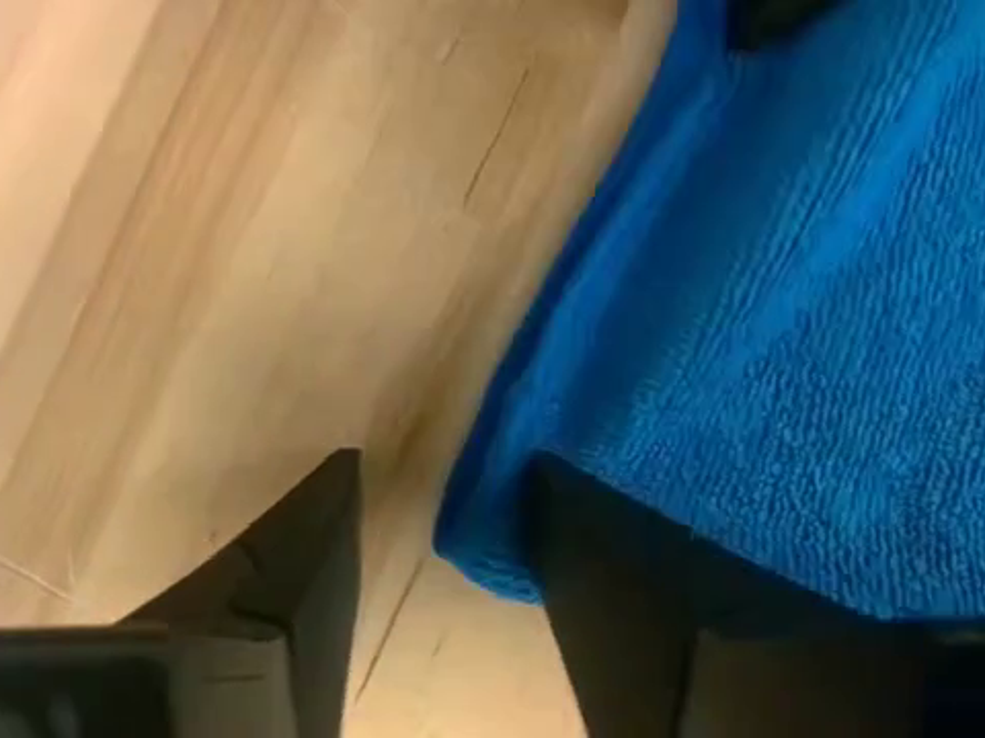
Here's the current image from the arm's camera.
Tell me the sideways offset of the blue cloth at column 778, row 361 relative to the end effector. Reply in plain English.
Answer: The sideways correction needed to align the end effector with the blue cloth at column 778, row 361 is 47 mm to the right.
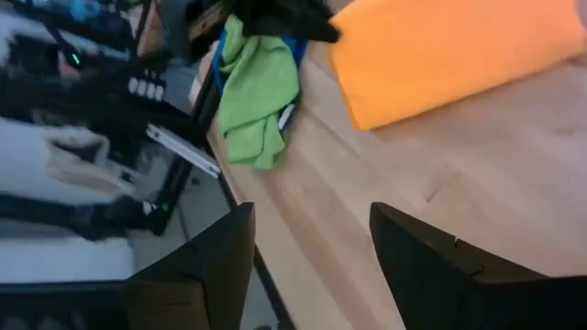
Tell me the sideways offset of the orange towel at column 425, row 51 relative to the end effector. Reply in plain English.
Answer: The sideways correction needed to align the end effector with the orange towel at column 425, row 51 is 85 mm to the right.
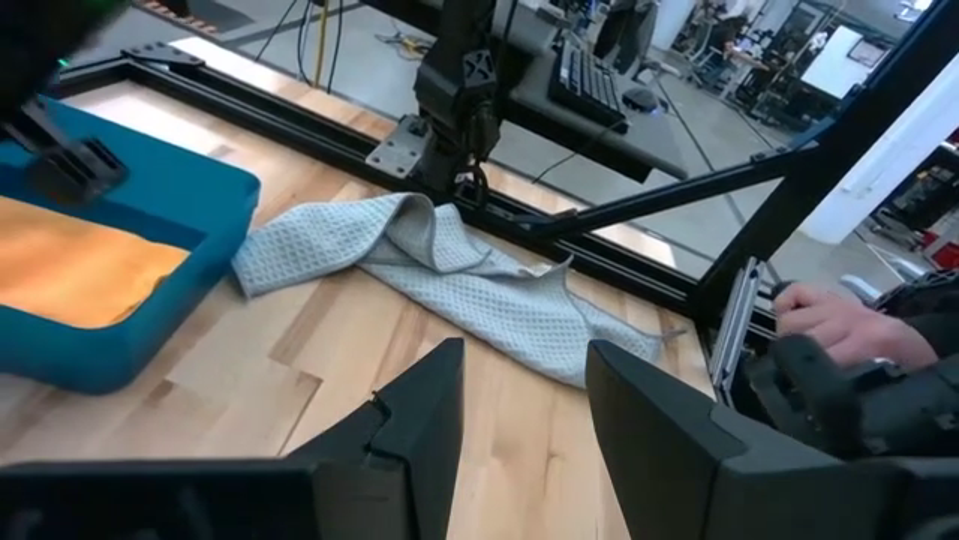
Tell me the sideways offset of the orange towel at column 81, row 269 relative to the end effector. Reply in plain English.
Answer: The sideways correction needed to align the end effector with the orange towel at column 81, row 269 is 261 mm to the left.
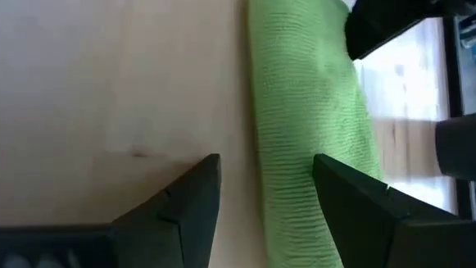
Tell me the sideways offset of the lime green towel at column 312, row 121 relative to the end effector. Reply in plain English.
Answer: The sideways correction needed to align the end effector with the lime green towel at column 312, row 121 is 17 mm to the right.
